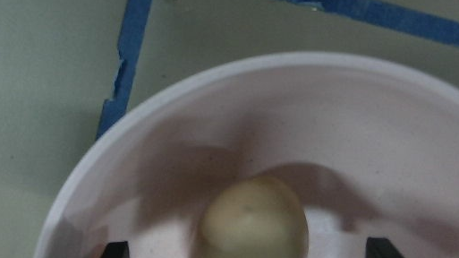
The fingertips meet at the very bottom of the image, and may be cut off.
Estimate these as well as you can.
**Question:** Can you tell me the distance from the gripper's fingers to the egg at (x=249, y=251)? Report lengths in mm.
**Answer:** 23 mm

